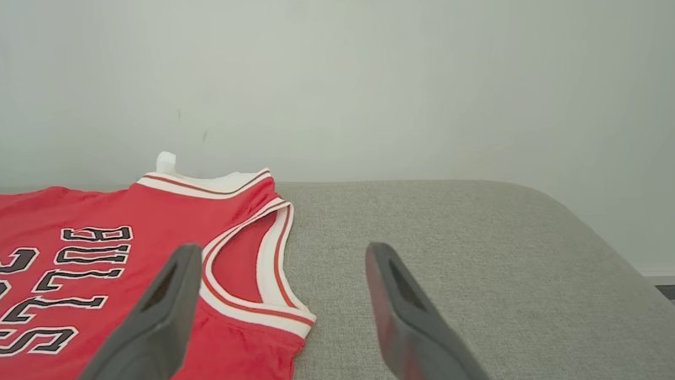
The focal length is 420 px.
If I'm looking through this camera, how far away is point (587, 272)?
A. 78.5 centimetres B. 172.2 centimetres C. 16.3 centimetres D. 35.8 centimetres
D. 35.8 centimetres
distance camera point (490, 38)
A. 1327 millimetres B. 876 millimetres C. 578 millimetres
C. 578 millimetres
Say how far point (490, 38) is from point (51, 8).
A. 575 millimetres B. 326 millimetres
A. 575 millimetres
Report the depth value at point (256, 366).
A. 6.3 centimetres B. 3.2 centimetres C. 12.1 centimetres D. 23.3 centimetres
D. 23.3 centimetres
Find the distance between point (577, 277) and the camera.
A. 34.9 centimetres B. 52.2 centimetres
A. 34.9 centimetres
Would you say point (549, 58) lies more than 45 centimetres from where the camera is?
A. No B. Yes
B. Yes
